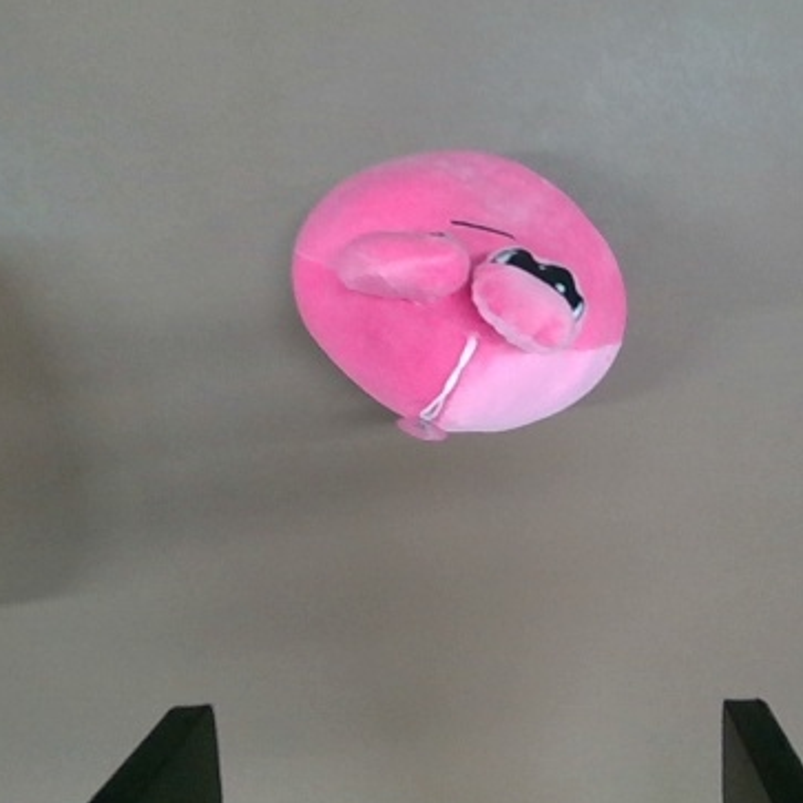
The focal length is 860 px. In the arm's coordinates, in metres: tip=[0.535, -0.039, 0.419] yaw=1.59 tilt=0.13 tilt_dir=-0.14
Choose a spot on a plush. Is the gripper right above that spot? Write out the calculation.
Plush: pixel (461, 290)
Going straight down, the gripper lands at: (511, 389)
Offset right in the image ≈ -0.023 m
Offset up in the image ≈ 0.053 m
Image right, in the arm's axes = (cos(yaw), sin(yaw)) = (cos(1.59), sin(1.59)) = (-0.019, 1.000)
Image up, in the arm's axes = (-sin(yaw), cos(yaw)) = (-1.000, -0.019)
Move = offset right · image right + offset up · image up = -0.023 · (-0.019, 1.000) + 0.053 · (-1.000, -0.019) = (-0.053, -0.024) m
Goal = tip + move = (0.535, -0.039) + (-0.053, -0.024) = (0.482, -0.063) m
Distance to move = √((-0.053)² + (-0.024)²) = 0.058 m
Lined up (within 0.02 m)? 0.058 ≥ 0.02, so no
